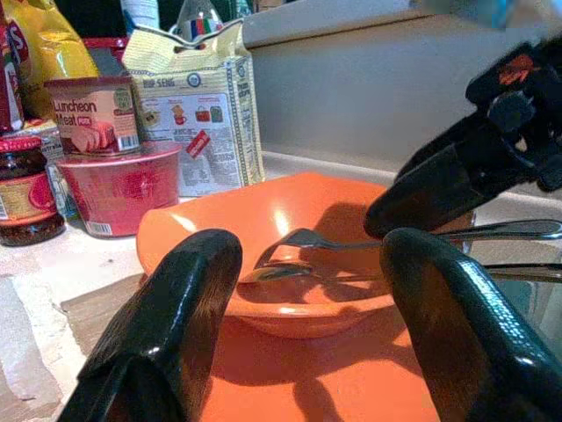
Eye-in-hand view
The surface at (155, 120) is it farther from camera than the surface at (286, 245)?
yes
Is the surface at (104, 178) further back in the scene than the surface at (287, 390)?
yes
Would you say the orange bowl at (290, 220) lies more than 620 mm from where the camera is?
no
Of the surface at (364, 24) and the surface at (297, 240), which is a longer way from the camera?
Between the surface at (297, 240) and the surface at (364, 24), the one that lies farther from the camera is the surface at (364, 24).
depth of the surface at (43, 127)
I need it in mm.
The surface at (43, 127) is at a depth of 335 mm.
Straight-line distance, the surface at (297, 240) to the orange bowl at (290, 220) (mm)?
In the real scene, the surface at (297, 240) and the orange bowl at (290, 220) are separated by 33 mm, point to point.
